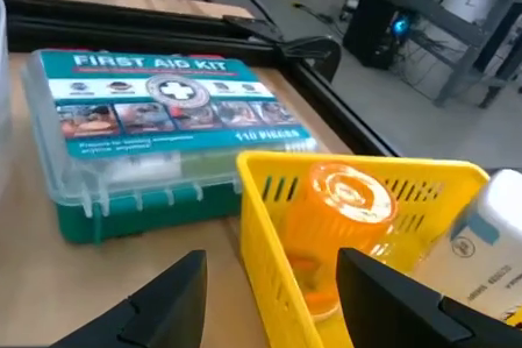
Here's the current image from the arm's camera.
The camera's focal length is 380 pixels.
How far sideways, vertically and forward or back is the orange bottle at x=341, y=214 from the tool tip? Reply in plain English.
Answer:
Move 2.7 cm to the right, 0.2 cm up and 4.0 cm forward.
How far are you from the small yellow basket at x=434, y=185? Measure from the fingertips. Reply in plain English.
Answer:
About 15.3 cm from the small yellow basket.
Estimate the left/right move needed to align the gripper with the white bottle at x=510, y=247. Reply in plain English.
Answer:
It's 8.5 cm to the right.
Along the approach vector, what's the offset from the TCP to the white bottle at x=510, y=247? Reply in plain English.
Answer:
Approx. 2.5 cm.
